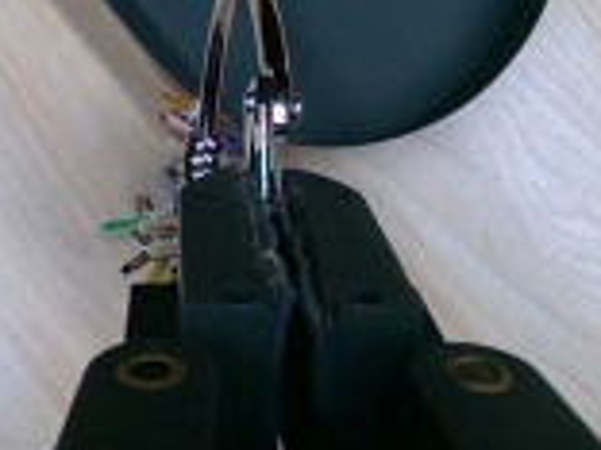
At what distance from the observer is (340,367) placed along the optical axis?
3.22 inches

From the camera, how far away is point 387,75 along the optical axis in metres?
0.313

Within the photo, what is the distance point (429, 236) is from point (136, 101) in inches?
4.71

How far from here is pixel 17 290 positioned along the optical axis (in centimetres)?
29.6

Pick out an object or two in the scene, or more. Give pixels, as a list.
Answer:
- metal key ring [240,71]

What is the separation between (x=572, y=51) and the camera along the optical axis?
1.067 ft

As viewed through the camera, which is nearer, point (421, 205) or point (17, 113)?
point (17, 113)

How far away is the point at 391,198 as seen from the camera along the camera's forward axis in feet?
1.043

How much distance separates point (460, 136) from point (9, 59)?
167 millimetres

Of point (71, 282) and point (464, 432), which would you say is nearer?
point (464, 432)

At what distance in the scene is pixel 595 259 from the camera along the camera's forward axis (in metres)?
0.334

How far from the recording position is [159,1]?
11.66 inches

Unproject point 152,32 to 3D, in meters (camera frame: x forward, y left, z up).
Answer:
(0.296, 0.054, 0.070)

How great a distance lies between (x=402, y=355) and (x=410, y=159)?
0.240 meters

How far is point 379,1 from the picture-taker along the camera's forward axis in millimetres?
311

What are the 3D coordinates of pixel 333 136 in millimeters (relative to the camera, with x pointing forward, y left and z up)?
(311, -11, 33)

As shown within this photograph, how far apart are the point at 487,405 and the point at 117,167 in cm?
24.3

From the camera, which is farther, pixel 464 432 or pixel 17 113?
pixel 17 113
